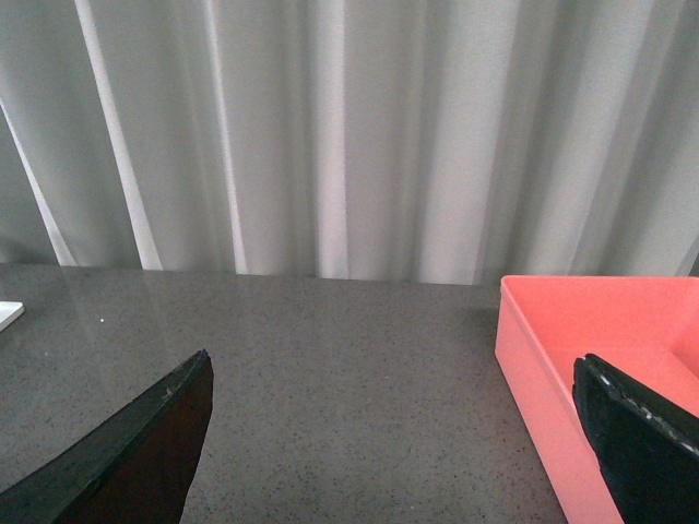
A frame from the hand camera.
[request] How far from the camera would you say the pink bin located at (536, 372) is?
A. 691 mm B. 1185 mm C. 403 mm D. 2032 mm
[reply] C.
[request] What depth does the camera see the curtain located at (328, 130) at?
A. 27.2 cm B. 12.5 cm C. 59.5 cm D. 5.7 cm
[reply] C.
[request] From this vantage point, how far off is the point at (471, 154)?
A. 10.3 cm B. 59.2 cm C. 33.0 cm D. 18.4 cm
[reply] B.
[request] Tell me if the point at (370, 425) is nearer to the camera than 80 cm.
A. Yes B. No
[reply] A.
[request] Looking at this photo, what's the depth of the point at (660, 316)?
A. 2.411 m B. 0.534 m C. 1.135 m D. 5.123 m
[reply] B.
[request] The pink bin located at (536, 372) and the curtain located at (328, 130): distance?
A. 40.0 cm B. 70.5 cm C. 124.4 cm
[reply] A.
